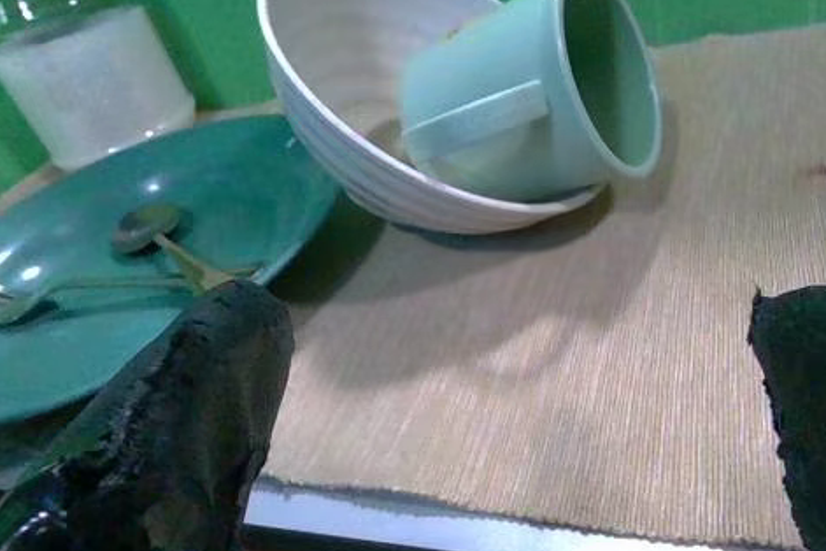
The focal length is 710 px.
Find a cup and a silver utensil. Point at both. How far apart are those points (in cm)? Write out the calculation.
Cup: at (534, 106), depth ≈ 24.3 cm
Silver utensil: at (144, 225), depth ≈ 37.6 cm
Gap in the image plane ≈ 19.8 cm
Depth gap = 37.6 - 24.3 = 13.3 cm
Straight-line distance = √(gap in the image plane² + depth gap²) = √(19.8² + 13.3²) = 23.9 cm
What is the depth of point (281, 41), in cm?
28.8
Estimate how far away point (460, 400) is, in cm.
24.1
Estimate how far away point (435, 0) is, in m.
0.34
